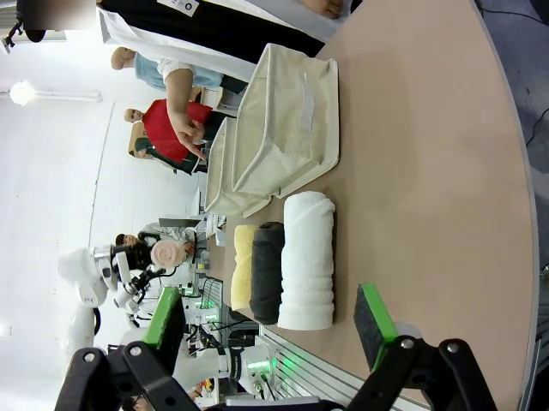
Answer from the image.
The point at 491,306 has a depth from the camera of 0.22 m.
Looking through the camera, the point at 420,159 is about 0.33 m away.
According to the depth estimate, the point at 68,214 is 3.84 m from the camera.
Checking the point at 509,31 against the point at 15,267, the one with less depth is the point at 509,31.
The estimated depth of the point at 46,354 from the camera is 3.30 m.
